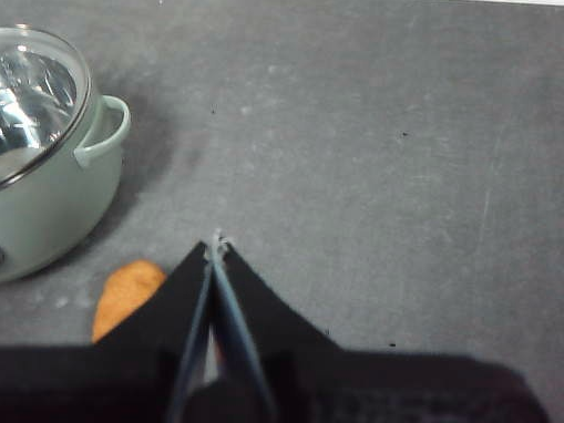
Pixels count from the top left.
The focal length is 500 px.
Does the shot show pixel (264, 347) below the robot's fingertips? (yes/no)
Yes.
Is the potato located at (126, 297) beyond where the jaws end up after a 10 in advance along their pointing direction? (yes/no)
No.
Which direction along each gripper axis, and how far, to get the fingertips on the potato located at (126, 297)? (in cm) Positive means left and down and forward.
[7.3, 17.9, 21.8]
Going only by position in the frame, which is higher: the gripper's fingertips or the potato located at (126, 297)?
The gripper's fingertips.
